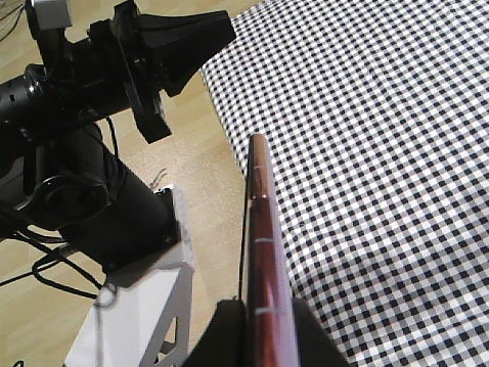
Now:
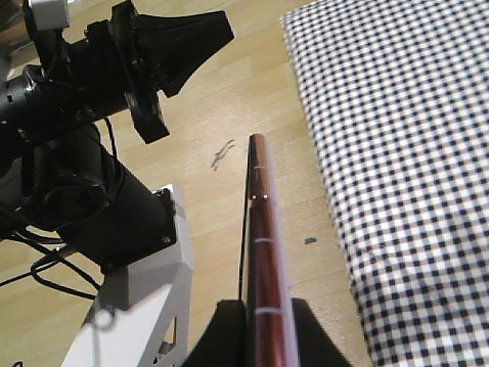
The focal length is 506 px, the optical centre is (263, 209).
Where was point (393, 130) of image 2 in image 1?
[297, 124]
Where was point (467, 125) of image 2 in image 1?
[357, 109]
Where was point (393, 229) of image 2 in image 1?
[308, 207]
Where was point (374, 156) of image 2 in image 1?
[284, 149]
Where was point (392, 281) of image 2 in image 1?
[313, 251]
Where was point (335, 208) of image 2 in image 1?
hidden
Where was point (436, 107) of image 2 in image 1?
[330, 99]
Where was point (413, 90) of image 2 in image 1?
[309, 88]
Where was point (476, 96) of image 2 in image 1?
[361, 84]
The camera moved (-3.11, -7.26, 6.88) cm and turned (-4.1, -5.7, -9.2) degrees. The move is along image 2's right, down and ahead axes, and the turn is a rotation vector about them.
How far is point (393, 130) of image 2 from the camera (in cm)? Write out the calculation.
Match in image 1: (297, 124)
Lens distortion: small
Corrected for the turn = (297, 124) rotated by (4.1, 5.7, 9.2) degrees = (365, 96)
Disparity in y = 96 - 130 = -34 px
Pixels from centre = 96 - 209 = -113 px
Depth = (focal length · move down - pixels from centre · move ahead) / disparity = (506 · (-7.26) - (-113) · 6.88) / (-34) = (-3673.56 - (-777.44)) / (-34) = -2896.12 / (-34) = 85.2 cm
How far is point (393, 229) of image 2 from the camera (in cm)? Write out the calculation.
Match in image 1: (308, 207)
Lens distortion: small
Corrected for the turn = (308, 207) rotated by (4.1, 5.7, 9.2) degrees = (362, 182)
Disparity in y = 182 - 229 = -47 px
Pixels from centre = 182 - 209 = -27 px
Depth = (focal length · move down - pixels from centre · move ahead) / disparity = (506 · (-7.26) - (-27) · 6.88) / (-47) = (-3673.56 - (-185.76)) / (-47) = -3487.8 / (-47) = 74.2 cm
